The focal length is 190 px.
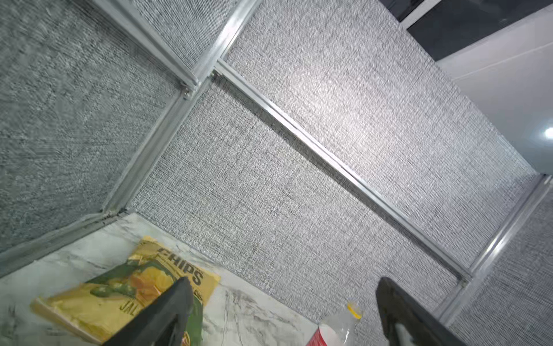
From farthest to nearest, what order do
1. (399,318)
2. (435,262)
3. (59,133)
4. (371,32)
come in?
(435,262) > (371,32) > (59,133) > (399,318)

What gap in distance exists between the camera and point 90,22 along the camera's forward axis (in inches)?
10.01

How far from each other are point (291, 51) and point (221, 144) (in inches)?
13.62

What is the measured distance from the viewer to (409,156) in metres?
0.685

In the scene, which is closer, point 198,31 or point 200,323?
point 200,323

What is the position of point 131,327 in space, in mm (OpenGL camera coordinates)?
(-49, -45, -61)

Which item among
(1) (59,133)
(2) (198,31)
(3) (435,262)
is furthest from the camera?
(3) (435,262)

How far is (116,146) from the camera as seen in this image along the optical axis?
17.81 inches

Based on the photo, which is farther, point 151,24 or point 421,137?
point 421,137

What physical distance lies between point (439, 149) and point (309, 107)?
1.627 feet

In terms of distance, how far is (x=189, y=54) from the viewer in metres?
0.470

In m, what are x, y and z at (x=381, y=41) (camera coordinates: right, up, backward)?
(0.316, 0.403, -0.618)

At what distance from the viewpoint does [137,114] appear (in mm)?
453

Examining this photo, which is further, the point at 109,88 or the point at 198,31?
the point at 198,31

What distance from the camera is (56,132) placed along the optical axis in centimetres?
30.7

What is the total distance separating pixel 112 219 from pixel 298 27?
28.40 inches

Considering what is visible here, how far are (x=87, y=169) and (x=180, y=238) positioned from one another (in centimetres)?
29.4

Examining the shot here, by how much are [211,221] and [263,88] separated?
43.2 centimetres

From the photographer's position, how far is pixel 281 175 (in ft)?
2.139

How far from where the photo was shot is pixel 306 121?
0.626 m

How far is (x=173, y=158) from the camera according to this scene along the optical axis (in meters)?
0.604

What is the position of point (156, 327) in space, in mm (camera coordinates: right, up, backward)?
(-44, -49, -67)

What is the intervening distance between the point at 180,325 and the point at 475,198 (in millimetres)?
1019
